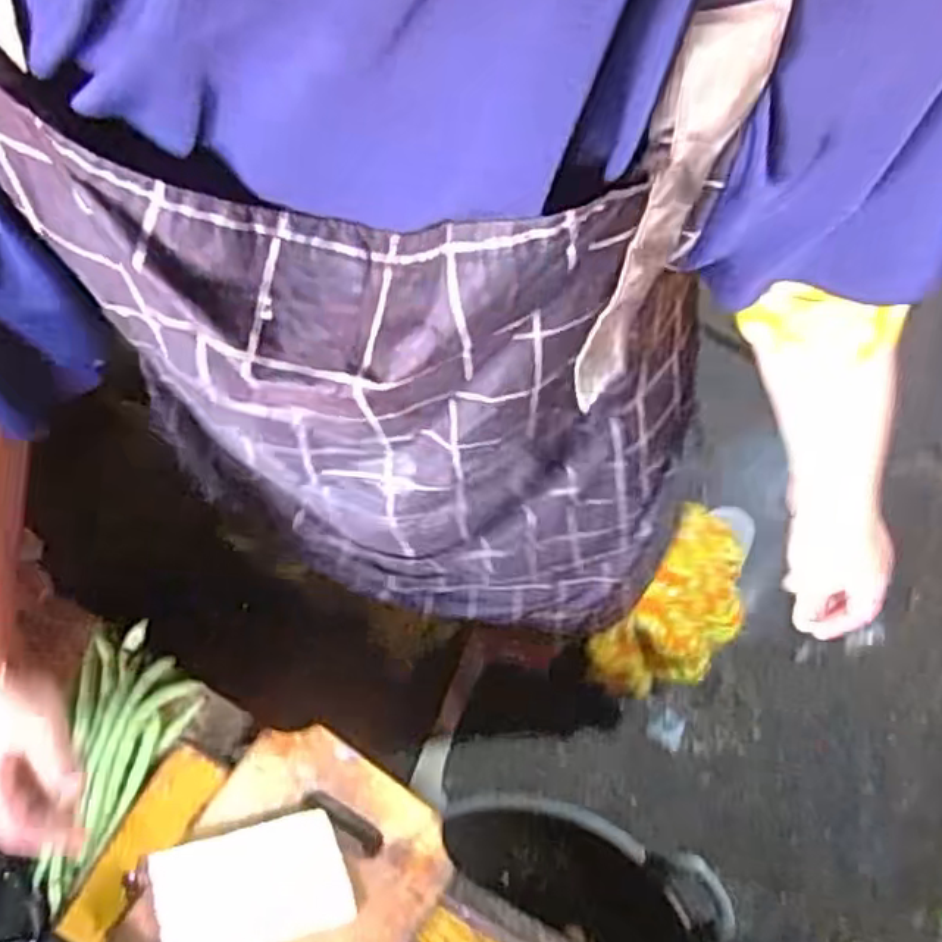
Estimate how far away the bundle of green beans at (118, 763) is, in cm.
60.9
